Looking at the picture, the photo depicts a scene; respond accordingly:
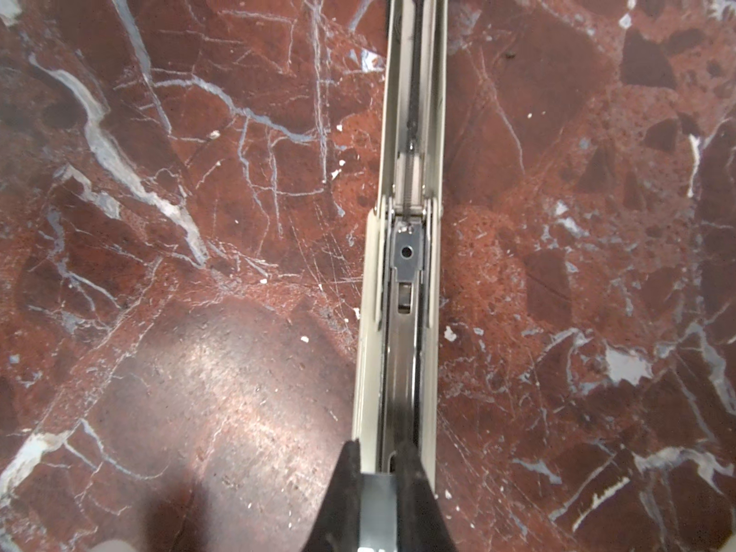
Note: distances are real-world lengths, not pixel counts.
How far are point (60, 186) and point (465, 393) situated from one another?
20.6cm

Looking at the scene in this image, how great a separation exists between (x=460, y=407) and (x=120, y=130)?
0.646 ft

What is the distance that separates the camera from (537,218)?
5.49 inches

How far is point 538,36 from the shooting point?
145mm

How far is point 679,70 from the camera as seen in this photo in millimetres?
141

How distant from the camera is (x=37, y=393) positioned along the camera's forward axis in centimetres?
14.3

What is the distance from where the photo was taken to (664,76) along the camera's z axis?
0.141 m

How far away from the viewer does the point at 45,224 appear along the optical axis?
0.148 meters

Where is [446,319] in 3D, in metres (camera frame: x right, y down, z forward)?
(0.035, 0.018, 0.138)

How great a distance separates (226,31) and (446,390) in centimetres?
18.7

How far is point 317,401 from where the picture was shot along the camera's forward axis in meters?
0.138

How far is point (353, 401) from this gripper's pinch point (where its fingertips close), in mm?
44

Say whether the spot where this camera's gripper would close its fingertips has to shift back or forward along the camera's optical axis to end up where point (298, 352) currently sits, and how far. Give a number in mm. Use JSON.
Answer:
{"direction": "forward", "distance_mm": 46}

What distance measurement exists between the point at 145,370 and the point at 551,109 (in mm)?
216

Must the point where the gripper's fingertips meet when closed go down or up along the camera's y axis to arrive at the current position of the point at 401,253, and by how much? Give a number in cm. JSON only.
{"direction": "up", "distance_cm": 5.9}

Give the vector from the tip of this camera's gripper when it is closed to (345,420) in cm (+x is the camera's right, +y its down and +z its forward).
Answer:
(-1.1, 0.9, 4.3)

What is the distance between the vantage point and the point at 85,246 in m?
0.146

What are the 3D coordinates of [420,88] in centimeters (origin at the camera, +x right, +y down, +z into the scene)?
(2.2, -7.3, 13.0)

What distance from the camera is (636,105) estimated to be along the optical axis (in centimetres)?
14.1

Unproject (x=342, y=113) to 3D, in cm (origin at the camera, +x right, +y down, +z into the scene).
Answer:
(-1.2, -7.1, 14.6)

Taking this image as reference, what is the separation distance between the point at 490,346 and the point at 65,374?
19.1cm

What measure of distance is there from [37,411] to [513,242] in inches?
8.88
